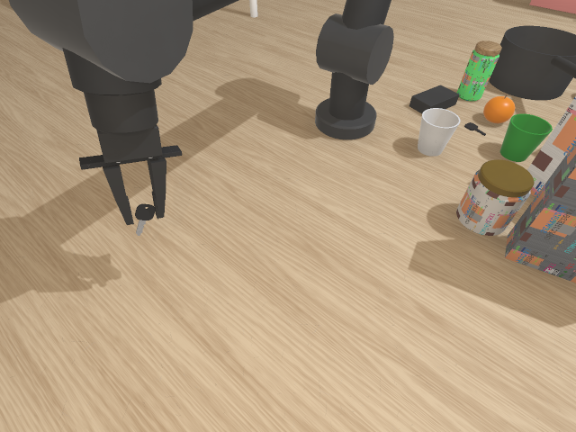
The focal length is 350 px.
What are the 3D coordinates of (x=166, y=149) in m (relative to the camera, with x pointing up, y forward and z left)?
(0.079, 0.415, 0.146)

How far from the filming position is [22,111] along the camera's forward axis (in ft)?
2.884

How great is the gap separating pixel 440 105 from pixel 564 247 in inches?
18.70

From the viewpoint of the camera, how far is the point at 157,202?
17.11 inches

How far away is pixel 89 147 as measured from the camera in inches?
30.54

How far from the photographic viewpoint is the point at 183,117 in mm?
858

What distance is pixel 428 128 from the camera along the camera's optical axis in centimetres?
70.4

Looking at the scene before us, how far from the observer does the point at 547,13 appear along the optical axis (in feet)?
4.475

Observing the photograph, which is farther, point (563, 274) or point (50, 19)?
point (563, 274)

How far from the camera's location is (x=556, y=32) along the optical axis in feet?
3.098

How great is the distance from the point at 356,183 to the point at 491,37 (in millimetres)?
940

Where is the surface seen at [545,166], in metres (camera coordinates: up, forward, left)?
(0.091, 0.628, -0.467)

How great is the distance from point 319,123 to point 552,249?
0.502 m

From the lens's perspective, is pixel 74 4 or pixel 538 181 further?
pixel 538 181

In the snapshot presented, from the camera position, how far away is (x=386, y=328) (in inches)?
19.19

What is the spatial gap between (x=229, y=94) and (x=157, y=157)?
591mm

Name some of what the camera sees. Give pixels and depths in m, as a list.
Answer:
- key [143,216]: 0.446 m
- cup [434,134]: 0.705 m
- pot [533,67]: 0.861 m
- jar [494,197]: 0.539 m

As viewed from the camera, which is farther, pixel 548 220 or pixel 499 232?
pixel 499 232
